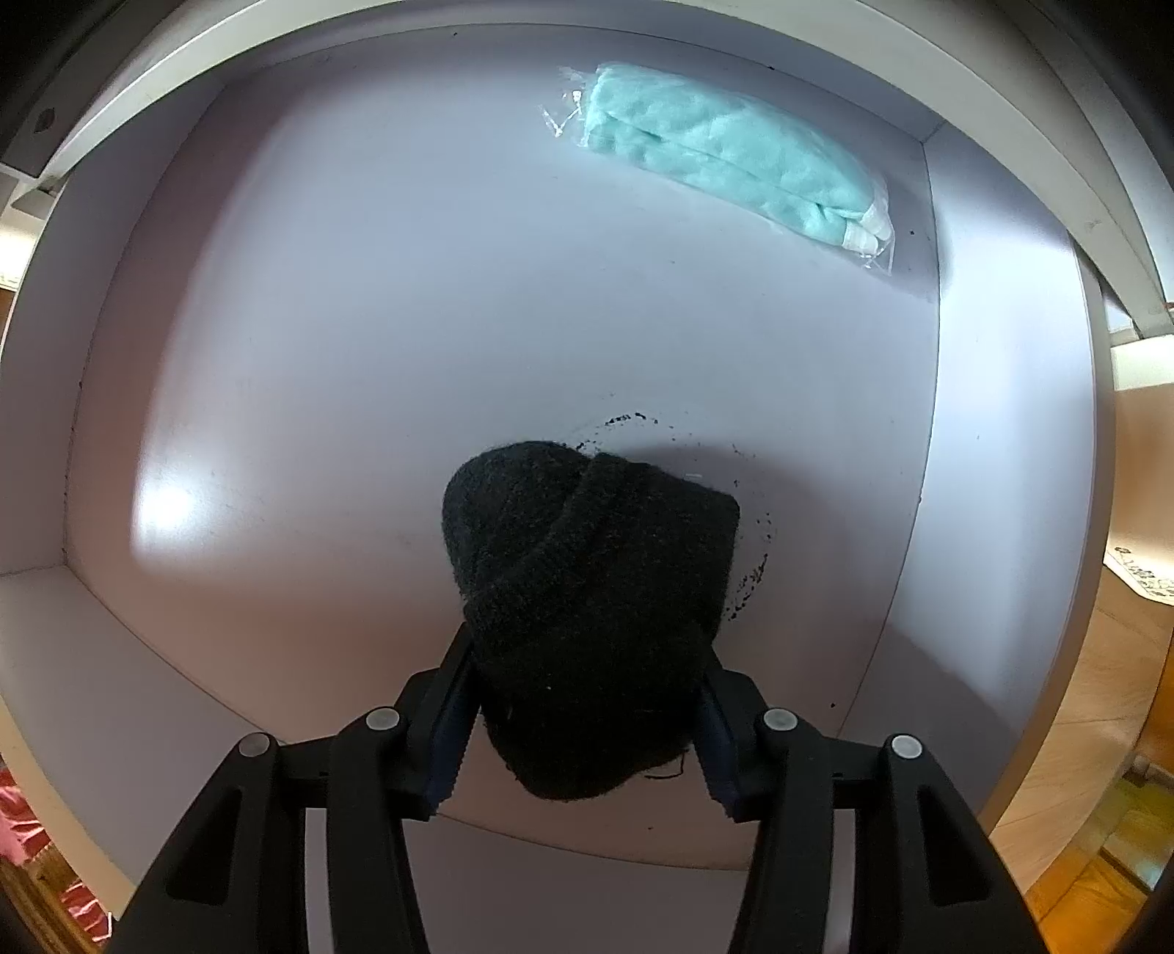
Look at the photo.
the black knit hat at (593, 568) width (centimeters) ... 5
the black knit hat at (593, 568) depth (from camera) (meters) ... 0.09
